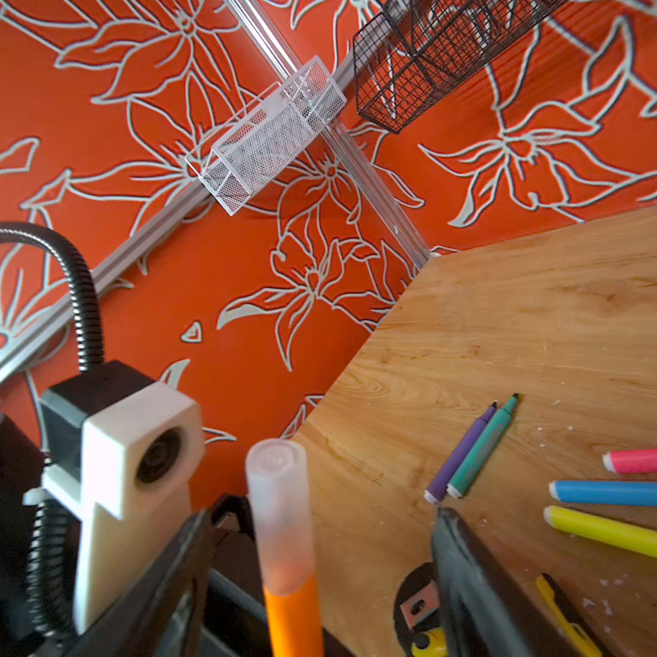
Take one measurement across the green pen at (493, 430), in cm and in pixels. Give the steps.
True span: about 12.4 cm
Opposite edges: (452, 496), (517, 393)
Span in pixels = sqrt((517 - 452)^2 + (496 - 393)^2) = 122 px
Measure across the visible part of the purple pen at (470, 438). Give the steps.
True span: about 12.4 cm
Opposite edges: (429, 502), (495, 402)
Span in pixels = sqrt((495 - 429)^2 + (502 - 402)^2) = 120 px
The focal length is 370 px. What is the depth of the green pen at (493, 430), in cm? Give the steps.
Distance = focal length * true span / span in pixels = 370 * 12.4 / 122 = 37.6 cm
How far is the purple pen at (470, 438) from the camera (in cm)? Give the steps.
Distance = focal length * true span / span in pixels = 370 * 12.4 / 120 = 38.2 cm
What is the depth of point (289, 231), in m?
0.760
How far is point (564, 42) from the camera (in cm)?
44.3
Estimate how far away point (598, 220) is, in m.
0.521
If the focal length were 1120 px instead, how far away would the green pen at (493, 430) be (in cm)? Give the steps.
Distance = focal length * true span / span in pixels = 1120 * 12.4 / 122 = 113.8 cm
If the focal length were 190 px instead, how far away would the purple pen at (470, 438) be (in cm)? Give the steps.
Distance = focal length * true span / span in pixels = 190 * 12.4 / 120 = 19.6 cm
